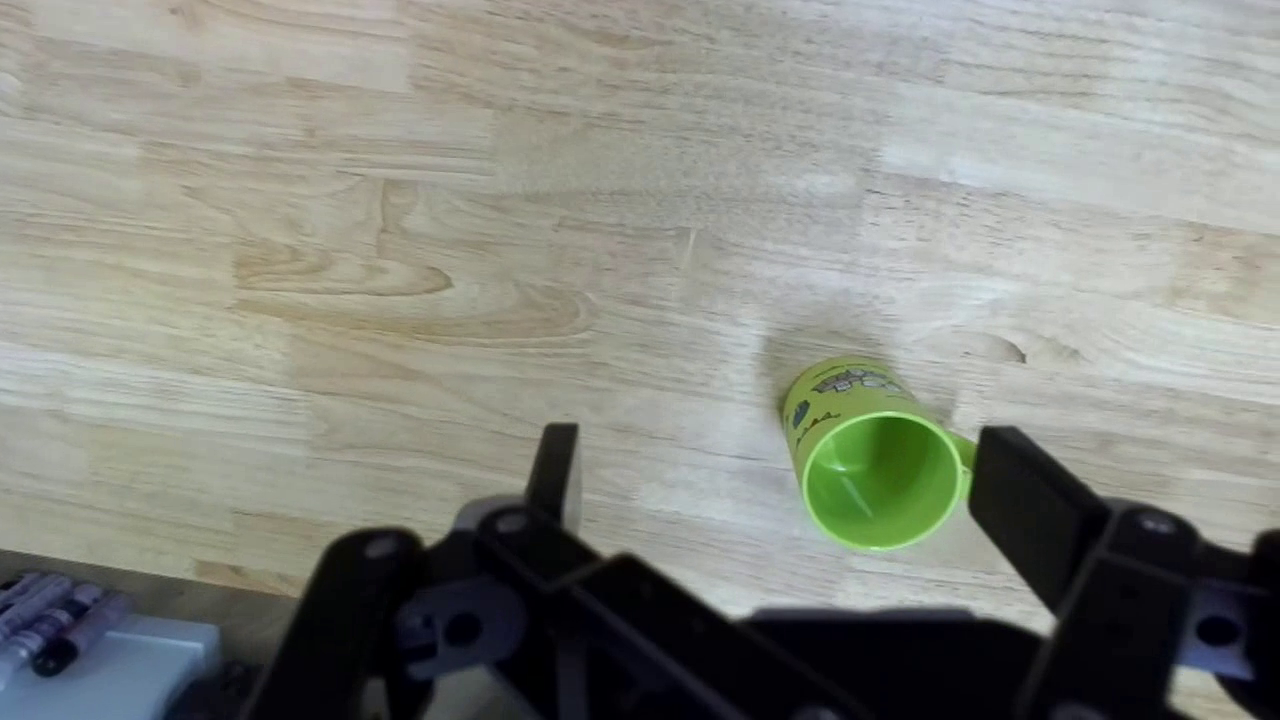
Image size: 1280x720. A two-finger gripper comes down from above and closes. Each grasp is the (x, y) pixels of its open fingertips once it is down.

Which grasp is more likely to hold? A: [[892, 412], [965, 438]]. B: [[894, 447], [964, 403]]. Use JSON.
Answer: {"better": "B", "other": "finger_hits_object"}

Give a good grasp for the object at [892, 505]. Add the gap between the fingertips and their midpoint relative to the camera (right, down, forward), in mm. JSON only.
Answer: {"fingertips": [[783, 440], [943, 410]], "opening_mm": 90, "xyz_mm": [124, 35, 417]}

